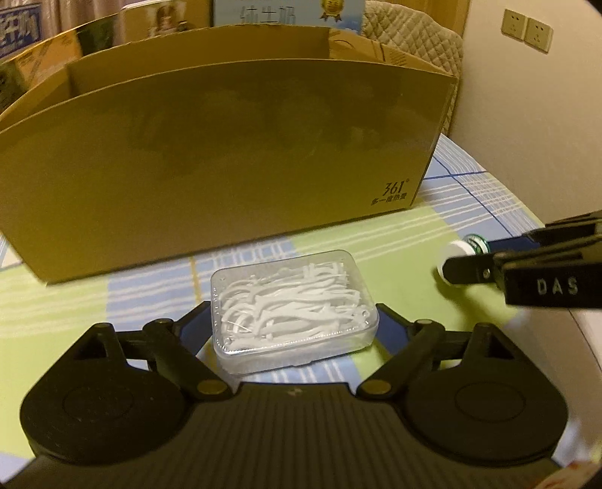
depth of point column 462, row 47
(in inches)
about 24.8 inches
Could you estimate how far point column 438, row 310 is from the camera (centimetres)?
about 17.5 centimetres
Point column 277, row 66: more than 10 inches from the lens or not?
nope
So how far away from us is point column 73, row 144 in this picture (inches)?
about 4.0 inches
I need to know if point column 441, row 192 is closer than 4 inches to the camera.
nope
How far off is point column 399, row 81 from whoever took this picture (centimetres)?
about 14.0 centimetres
